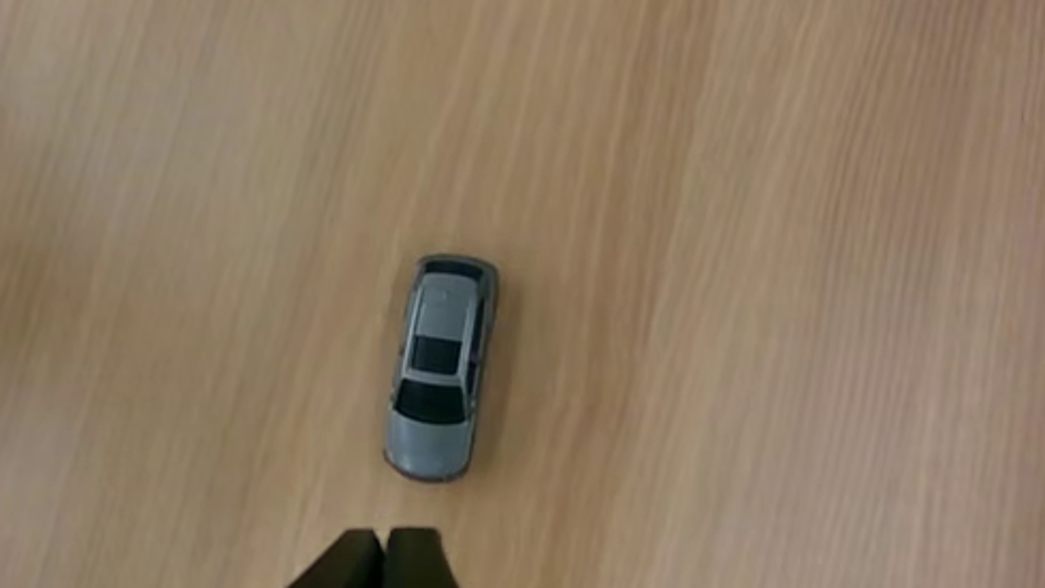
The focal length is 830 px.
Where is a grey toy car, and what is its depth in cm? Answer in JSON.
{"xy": [448, 314], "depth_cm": 24.4}
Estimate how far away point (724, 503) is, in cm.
25.8
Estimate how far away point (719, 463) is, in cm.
25.9
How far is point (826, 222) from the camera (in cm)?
26.6
